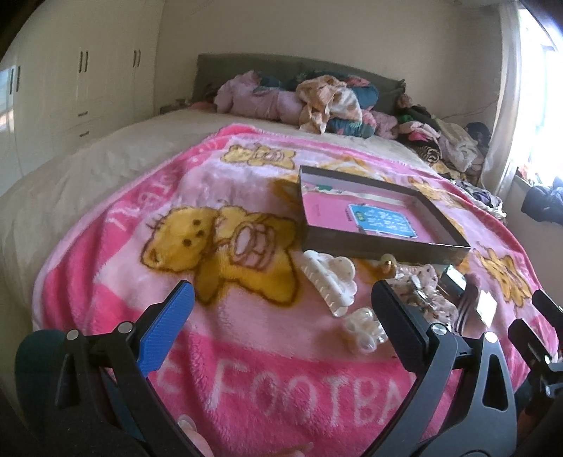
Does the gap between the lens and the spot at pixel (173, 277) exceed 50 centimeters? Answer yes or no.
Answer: No
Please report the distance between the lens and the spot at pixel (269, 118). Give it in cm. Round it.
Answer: 128
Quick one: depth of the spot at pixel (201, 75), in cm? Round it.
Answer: 182
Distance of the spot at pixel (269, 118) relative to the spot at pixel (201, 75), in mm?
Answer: 1326
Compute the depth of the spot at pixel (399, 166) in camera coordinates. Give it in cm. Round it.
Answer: 76
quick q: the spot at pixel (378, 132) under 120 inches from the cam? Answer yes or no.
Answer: Yes
